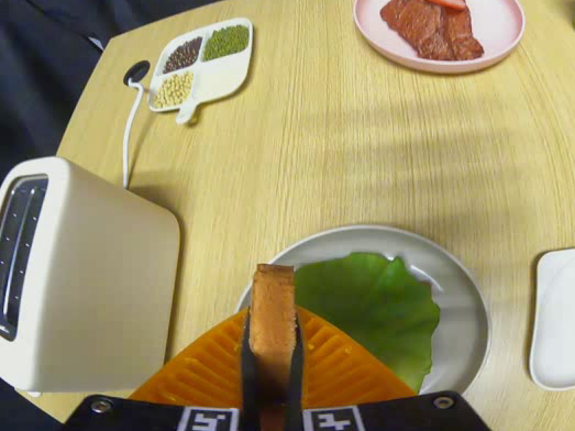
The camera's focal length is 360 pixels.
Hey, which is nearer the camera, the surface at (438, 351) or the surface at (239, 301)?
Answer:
surface at (438, 351)
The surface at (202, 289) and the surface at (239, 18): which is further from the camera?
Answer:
surface at (239, 18)
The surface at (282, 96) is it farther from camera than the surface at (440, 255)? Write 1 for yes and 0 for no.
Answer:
1
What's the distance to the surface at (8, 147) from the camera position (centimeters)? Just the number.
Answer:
70.8
